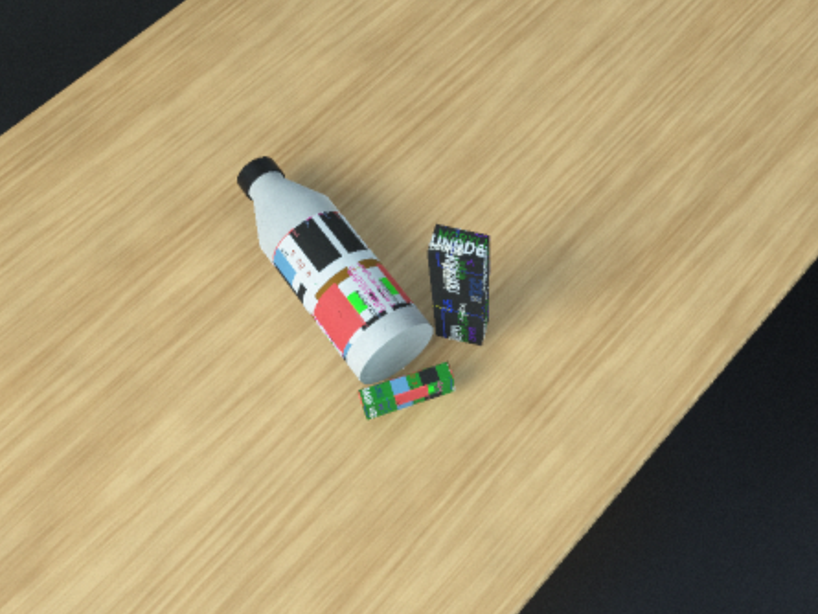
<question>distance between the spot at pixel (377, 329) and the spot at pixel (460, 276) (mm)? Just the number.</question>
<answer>69</answer>
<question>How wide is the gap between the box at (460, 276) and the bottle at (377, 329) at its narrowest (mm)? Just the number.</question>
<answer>5</answer>
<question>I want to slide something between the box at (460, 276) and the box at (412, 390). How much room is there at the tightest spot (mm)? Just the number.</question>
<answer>25</answer>
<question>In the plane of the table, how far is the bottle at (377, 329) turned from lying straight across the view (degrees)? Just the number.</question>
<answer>54</answer>
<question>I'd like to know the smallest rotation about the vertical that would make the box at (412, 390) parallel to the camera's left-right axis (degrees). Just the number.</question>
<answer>17</answer>
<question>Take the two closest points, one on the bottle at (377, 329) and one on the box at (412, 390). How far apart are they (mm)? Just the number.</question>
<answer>5</answer>
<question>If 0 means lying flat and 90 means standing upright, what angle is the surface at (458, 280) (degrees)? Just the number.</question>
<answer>90</answer>
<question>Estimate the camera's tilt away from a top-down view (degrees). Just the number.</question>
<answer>25</answer>
